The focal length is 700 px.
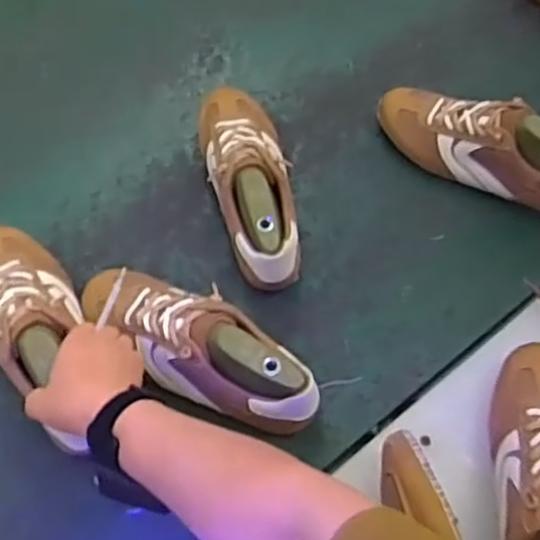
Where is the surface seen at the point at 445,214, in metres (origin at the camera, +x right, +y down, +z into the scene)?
(0.206, -0.065, 0.805)

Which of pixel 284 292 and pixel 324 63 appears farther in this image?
pixel 324 63

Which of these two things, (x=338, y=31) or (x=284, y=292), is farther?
(x=338, y=31)

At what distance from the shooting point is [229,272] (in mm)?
774

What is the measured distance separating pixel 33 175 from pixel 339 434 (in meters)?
0.478

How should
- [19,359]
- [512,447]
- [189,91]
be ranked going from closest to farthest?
[512,447] → [19,359] → [189,91]

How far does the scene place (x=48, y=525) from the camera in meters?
0.653

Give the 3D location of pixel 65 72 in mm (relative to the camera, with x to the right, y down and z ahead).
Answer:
(-271, -263, 915)

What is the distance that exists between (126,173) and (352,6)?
0.451m

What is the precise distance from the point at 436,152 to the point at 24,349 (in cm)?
49.8

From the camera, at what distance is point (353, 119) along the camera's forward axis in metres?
0.878

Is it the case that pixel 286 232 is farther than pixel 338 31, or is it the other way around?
pixel 338 31

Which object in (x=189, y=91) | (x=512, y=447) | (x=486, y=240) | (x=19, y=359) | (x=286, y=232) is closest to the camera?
(x=512, y=447)

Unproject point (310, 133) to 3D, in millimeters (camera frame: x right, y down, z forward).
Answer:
(51, -172, 860)

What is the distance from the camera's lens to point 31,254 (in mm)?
729

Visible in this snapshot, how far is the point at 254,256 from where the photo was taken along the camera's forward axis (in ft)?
2.334

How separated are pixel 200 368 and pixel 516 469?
0.916 ft

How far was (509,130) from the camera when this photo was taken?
0.749m

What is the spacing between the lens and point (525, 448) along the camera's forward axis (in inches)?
22.16

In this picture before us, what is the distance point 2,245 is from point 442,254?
0.480m

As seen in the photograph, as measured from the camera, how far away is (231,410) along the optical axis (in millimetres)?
666

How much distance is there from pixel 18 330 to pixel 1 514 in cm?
16.7

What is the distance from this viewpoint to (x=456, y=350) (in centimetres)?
72.8
